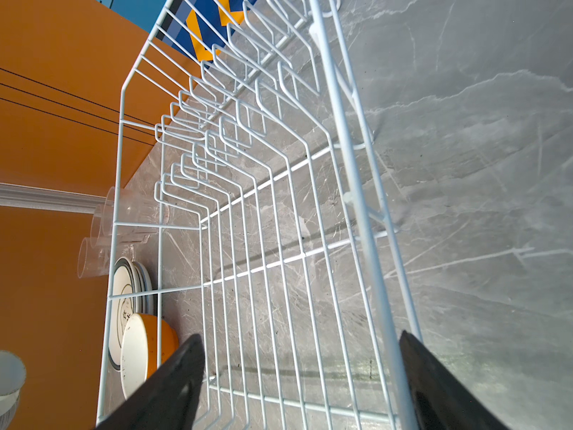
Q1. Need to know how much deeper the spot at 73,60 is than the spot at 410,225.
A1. roughly 25.7 cm

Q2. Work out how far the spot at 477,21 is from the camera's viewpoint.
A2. roughly 16.0 cm

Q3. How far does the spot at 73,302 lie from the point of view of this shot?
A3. roughly 71.4 cm

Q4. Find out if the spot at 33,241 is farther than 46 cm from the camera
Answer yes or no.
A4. yes

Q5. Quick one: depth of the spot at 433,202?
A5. roughly 16.9 cm

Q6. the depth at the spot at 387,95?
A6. roughly 20.1 cm

